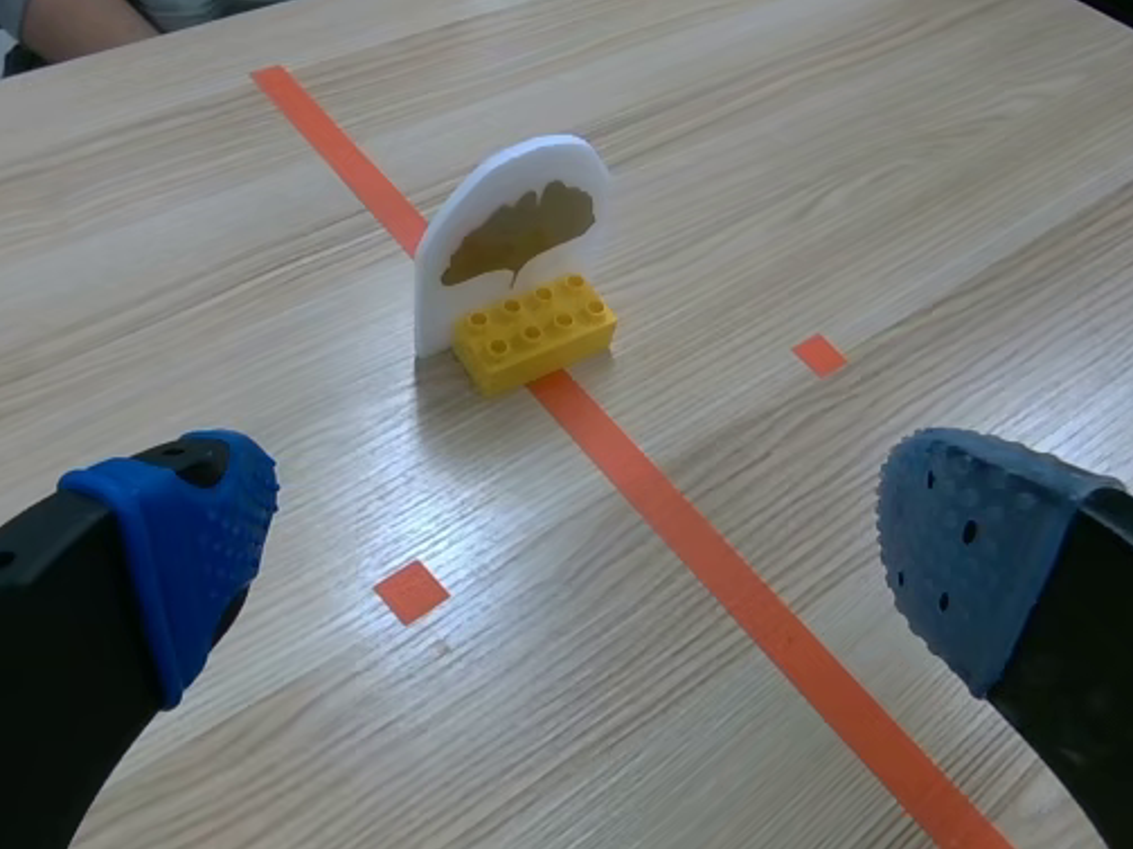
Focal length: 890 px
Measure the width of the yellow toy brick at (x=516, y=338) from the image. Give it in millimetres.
The width of the yellow toy brick at (x=516, y=338) is 35 millimetres.
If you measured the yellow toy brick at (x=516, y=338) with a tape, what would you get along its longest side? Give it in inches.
End to end, the yellow toy brick at (x=516, y=338) spans about 2.7 inches.
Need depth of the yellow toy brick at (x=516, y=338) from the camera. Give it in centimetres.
In camera coordinates, the yellow toy brick at (x=516, y=338) has a depth of 37.1 centimetres.
